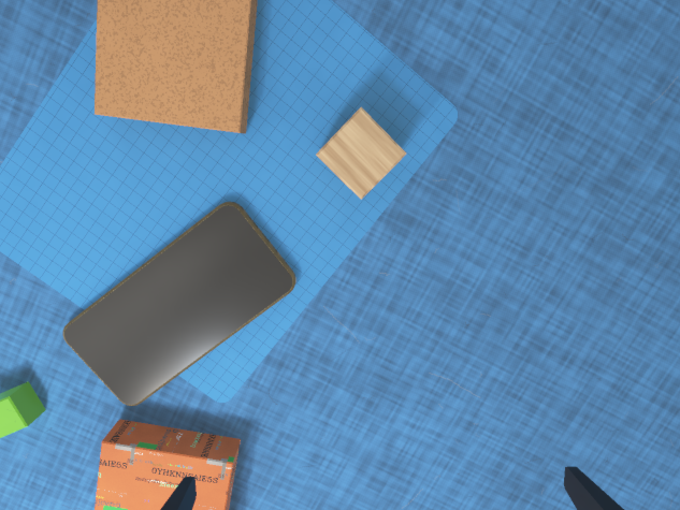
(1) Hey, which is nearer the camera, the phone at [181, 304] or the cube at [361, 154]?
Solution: The cube
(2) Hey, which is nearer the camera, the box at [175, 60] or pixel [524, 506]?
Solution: The box at [175, 60]
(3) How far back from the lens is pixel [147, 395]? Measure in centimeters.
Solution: Approximately 38.0 centimeters
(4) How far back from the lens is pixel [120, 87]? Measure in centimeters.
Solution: Approximately 32.0 centimeters
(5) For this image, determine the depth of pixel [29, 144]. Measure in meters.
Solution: Approximately 0.350 meters
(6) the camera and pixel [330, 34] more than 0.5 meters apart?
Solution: No
